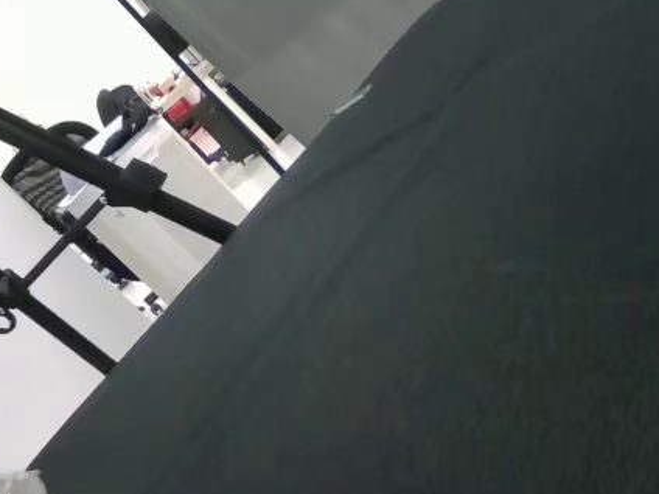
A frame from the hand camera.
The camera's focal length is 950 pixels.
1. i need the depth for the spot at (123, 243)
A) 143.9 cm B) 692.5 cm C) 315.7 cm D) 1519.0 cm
C)
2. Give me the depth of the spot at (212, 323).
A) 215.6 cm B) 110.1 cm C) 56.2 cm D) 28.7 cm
C)
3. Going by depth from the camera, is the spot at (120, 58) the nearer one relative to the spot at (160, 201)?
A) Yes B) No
B)
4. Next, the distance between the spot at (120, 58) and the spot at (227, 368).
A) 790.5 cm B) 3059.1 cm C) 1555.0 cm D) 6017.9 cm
A)
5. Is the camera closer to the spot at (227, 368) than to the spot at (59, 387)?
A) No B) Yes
B)
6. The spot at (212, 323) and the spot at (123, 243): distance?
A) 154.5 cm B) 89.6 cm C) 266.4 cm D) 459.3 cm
C)
